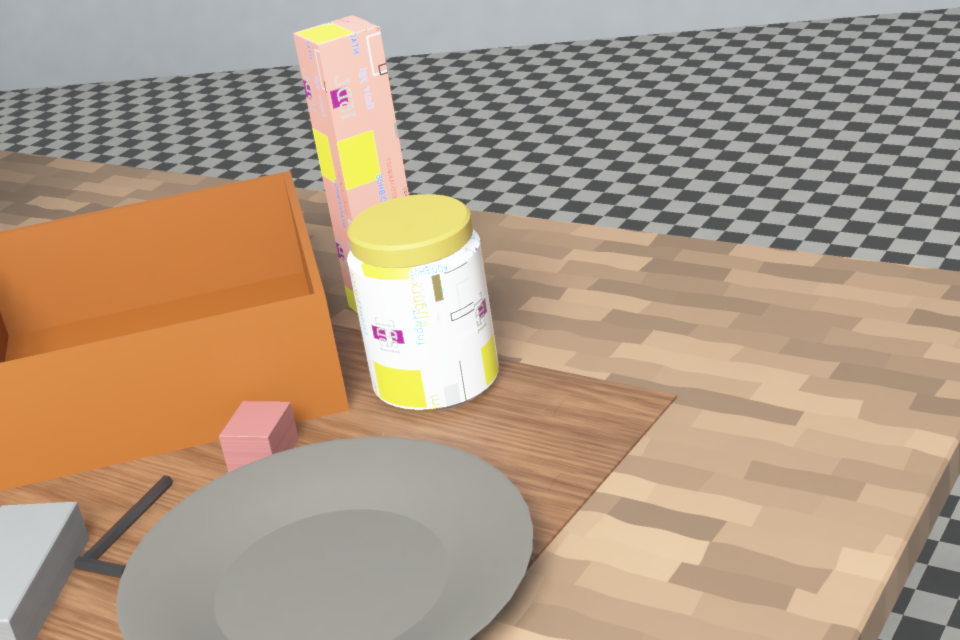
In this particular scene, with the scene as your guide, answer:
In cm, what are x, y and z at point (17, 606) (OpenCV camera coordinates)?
(-23.4, 14.5, 73.2)

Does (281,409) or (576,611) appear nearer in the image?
(576,611)

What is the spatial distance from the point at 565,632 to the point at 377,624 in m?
0.093

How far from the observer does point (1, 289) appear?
3.412 ft

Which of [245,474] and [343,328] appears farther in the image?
[343,328]

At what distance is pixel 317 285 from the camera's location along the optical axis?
882 mm

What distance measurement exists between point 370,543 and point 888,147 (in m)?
2.233

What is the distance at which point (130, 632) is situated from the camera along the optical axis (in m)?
0.711

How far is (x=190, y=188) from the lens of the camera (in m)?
1.276

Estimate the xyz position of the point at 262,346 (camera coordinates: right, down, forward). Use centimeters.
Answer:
(-13.1, 1.6, 87.4)

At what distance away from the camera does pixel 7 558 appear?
0.769 metres

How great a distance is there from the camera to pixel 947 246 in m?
2.411

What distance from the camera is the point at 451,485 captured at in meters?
0.796

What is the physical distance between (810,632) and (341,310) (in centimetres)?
46.1

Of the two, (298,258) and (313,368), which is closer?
(313,368)

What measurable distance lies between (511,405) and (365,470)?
0.111 metres

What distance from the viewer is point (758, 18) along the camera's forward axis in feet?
11.556
